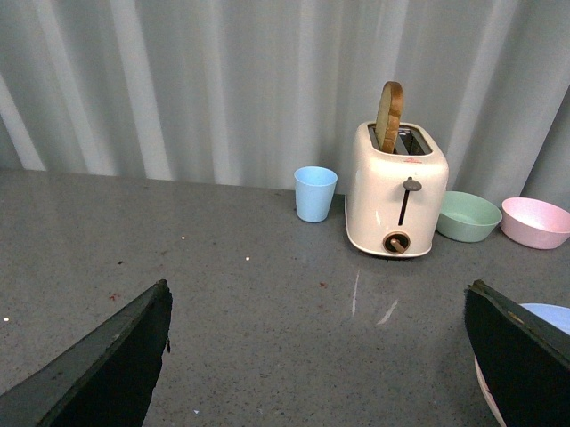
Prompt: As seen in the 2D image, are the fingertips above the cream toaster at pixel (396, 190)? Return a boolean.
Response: false

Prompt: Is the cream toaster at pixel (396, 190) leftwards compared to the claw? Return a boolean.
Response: false

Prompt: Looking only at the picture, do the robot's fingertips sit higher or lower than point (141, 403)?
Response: higher

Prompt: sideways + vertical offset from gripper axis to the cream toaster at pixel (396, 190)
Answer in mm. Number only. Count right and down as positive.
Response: [146, 143]

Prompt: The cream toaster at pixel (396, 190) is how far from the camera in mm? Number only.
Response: 491

